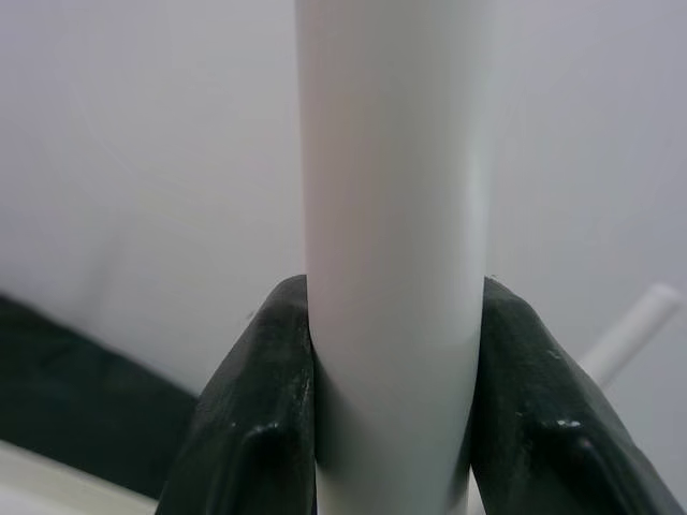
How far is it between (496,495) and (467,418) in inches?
0.44

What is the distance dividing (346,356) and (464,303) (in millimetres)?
19

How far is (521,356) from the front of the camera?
61 mm

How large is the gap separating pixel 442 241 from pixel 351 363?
22 millimetres

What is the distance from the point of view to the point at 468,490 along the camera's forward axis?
7.7 cm

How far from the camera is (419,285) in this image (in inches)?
2.41

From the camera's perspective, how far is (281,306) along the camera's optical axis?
0.234 ft

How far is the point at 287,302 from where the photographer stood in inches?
2.84

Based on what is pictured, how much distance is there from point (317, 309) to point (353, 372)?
11mm

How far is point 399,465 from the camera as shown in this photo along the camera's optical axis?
67 millimetres

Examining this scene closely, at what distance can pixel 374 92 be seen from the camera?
0.058m

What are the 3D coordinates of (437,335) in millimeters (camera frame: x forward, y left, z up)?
(63, -13, -11)

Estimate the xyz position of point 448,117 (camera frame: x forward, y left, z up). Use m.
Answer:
(0.059, -0.014, 0.019)

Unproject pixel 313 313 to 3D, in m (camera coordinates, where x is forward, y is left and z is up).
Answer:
(0.068, 0.005, -0.009)

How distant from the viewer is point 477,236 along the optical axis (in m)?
0.064

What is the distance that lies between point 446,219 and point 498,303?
0.020 m

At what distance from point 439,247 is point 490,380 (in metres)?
0.022

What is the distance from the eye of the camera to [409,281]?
6.1cm
